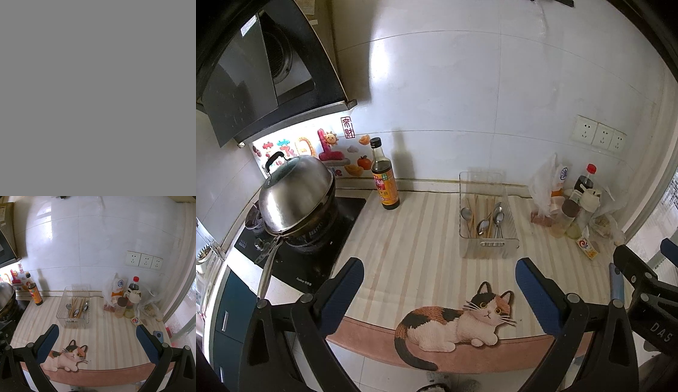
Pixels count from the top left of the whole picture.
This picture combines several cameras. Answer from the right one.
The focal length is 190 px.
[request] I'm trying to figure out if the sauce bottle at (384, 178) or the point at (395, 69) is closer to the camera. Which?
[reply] The point at (395, 69), by the look of it.
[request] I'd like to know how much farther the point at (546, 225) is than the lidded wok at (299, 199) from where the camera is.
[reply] Depth difference is 145 millimeters.
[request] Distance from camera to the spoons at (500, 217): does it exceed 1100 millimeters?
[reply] no
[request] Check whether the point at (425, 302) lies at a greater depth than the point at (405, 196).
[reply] no
